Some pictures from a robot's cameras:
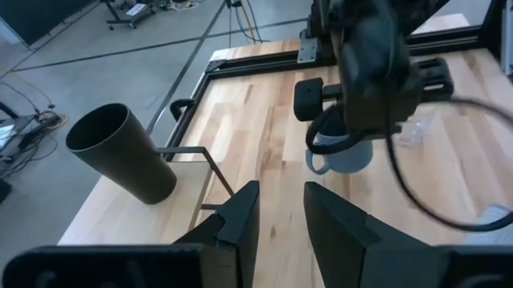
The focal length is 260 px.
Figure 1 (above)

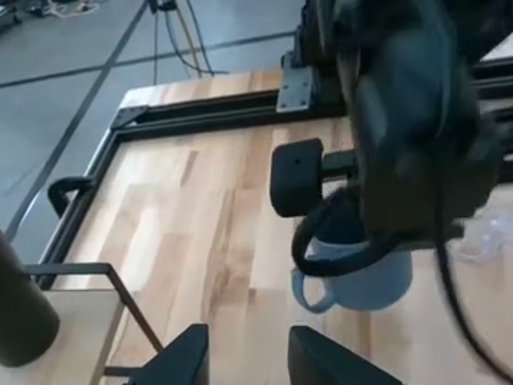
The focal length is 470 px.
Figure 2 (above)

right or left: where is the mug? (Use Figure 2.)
right
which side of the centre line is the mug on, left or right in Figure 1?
right
